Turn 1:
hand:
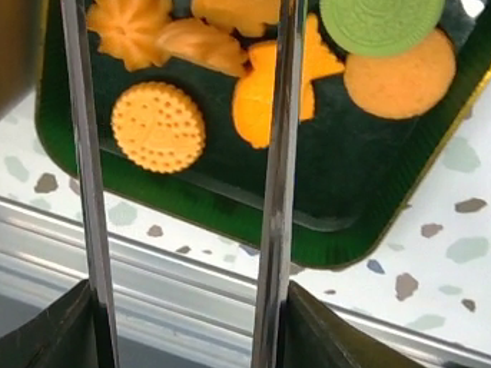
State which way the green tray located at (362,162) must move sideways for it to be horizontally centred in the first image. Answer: left
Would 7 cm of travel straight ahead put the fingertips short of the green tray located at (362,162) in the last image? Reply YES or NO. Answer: YES
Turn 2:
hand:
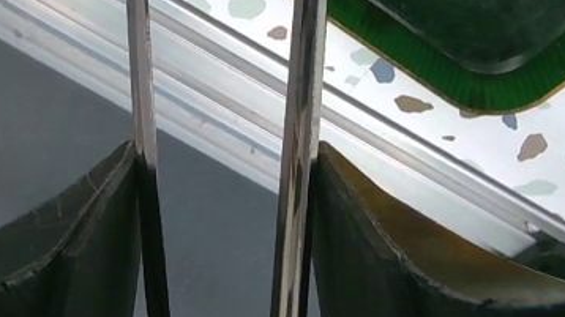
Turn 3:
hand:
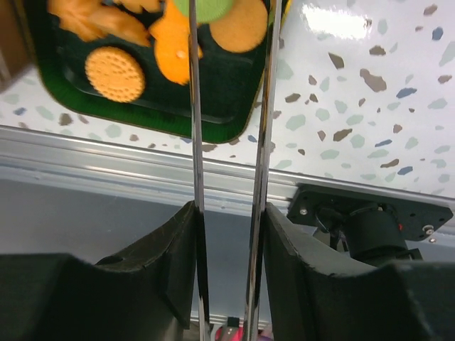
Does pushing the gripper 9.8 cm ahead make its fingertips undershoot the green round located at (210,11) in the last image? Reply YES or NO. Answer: YES
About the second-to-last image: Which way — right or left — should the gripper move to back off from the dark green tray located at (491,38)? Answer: left
